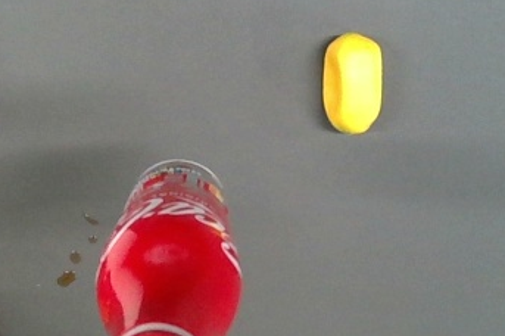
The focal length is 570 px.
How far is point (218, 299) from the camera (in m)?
0.176
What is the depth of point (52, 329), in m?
0.600
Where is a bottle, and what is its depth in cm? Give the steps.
Location: (165, 286)
Edge pixels: (100, 314), (234, 316)
Apparent size = √((234 − 100)² + (316 − 314)²) = 134 px
True size ≈ 4.3 cm
Distance from the camera = focal length × true size ÷ apparent size = 570 × 4.3 ÷ 134 = 18.3 cm
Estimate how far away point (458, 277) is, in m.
0.561
